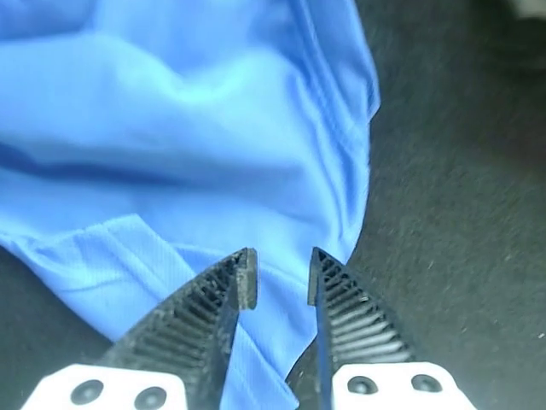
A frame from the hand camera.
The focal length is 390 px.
Operator: Estimate the true distance between the surface at (398, 97) and the surface at (533, 84). Answer in a sentence.
Robot: distance from the surface at (398, 97) to the surface at (533, 84) is roughly 0.058 m
Operator: Estimate the true distance between the surface at (202, 337) and the surface at (374, 187). Answer in a sentence.
Robot: distance from the surface at (202, 337) to the surface at (374, 187) is roughly 0.107 m
Operator: Estimate the true distance between the surface at (182, 299) and the surface at (508, 295). Answer in a sentence.
Robot: distance from the surface at (182, 299) to the surface at (508, 295) is roughly 0.150 m
Operator: From where the camera stands, is the surface at (182, 299) or the surface at (398, 97) closer? Answer in a sentence.
Robot: In the depth comparison of the surface at (182, 299) and the surface at (398, 97), the closer one is the surface at (182, 299).
Operator: How far is the surface at (533, 84) from me, looking through this camera? Answer in a sentence.
Robot: The picture puts the surface at (533, 84) at a depth of 0.165 m.
Operator: Ranking the surface at (491, 44) and the surface at (202, 337) by distance from the camera, which comes out farther? Answer in a sentence.
Robot: From the camera's viewpoint, the farther of the surface at (491, 44) and the surface at (202, 337) is the surface at (491, 44).
